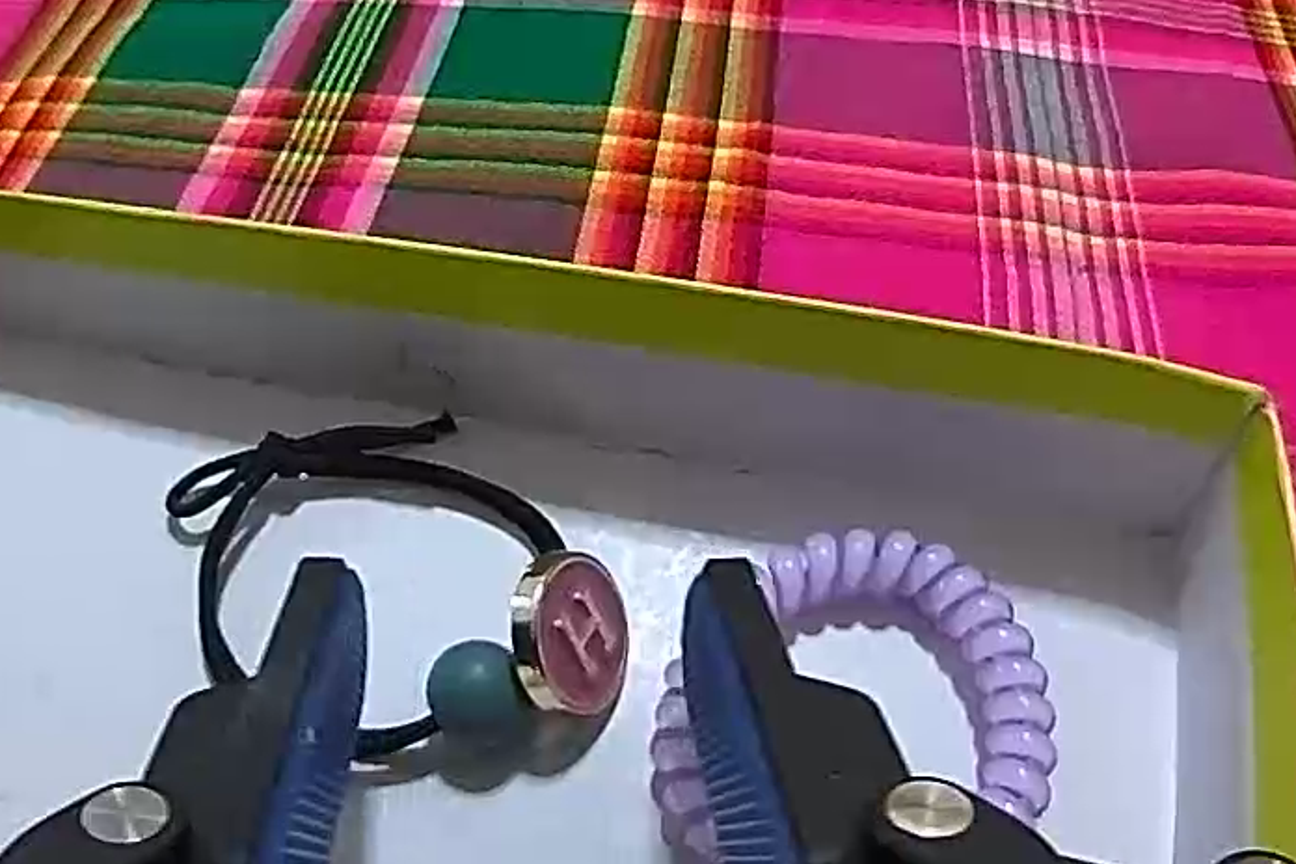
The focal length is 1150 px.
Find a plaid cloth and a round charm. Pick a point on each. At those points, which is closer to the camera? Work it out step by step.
Plaid cloth: at (786, 69), depth ≈ 21.9 cm
Round charm: at (570, 617), depth ≈ 13.5 cm
Depths: 13.5 < 21.9
Closer: round charm
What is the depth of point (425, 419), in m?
0.166
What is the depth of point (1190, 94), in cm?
20.5
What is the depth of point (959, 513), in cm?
14.7
